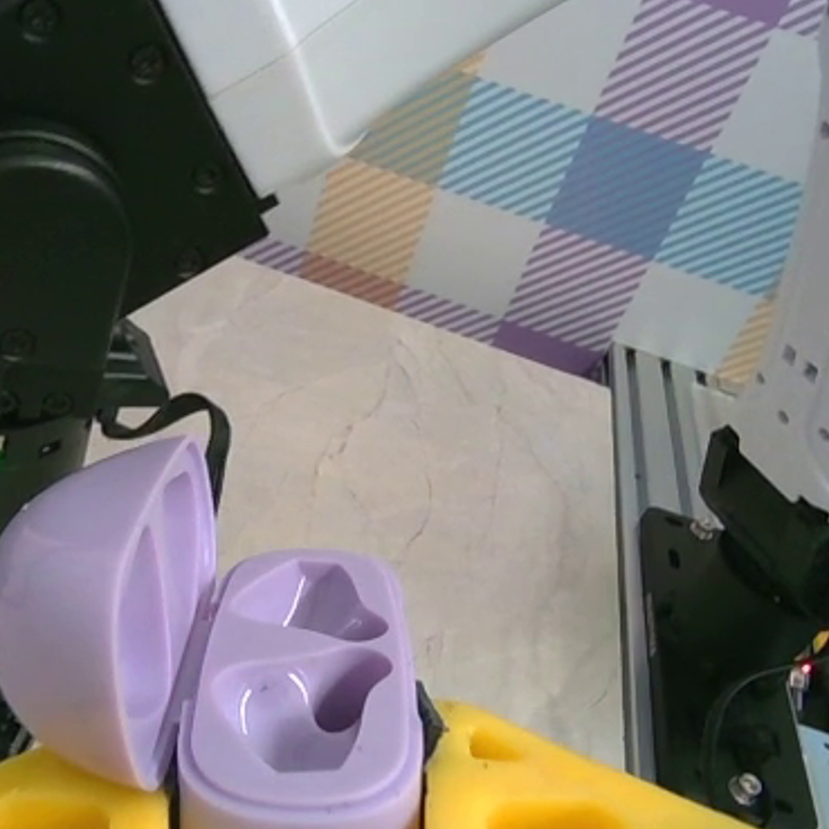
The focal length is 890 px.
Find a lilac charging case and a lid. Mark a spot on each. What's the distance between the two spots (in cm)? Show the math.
Lilac charging case: pixel (270, 679), depth ≈ 7.7 cm
Lid: pixel (99, 574), depth ≈ 6.4 cm
Gap in the image plane ≈ 1.7 cm
Depth gap = 7.7 - 6.4 = 1.3 cm
Total distance = √(gap in the image plane² + depth gap²) = √(1.7² + 1.3²) = 2.1 cm
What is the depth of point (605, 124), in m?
0.637
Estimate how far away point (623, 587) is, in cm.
49.4
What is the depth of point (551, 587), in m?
0.479
